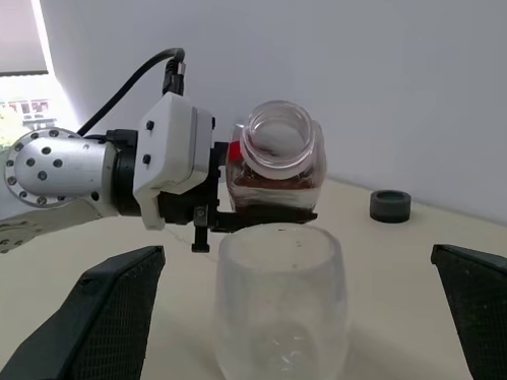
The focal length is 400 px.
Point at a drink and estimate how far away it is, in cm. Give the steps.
Location: (273, 186)
Endpoints: (228, 156), (325, 156)
Size in the image = 325 − 228 = 97 px
True size ≈ 5.5 cm
Depth = focal length × true size ÷ size in the image = 400 × 5.5 ÷ 97 = 22.7 cm
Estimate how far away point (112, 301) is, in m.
0.071
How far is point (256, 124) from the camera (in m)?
0.218
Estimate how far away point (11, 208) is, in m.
0.249
